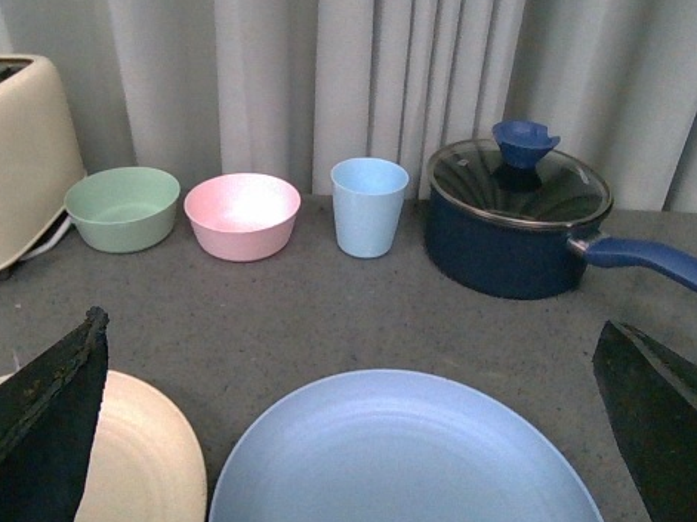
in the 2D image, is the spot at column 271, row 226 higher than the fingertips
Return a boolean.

True

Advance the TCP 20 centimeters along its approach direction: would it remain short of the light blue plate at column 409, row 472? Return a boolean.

False

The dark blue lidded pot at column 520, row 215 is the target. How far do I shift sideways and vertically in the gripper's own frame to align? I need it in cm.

right: 17.9, down: 18.7

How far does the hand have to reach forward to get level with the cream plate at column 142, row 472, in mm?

162

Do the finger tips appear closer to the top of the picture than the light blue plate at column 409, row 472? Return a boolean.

True

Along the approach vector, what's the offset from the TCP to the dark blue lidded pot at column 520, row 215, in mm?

353

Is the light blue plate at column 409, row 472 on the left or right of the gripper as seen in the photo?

right

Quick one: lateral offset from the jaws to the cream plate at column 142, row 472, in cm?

left: 10.7

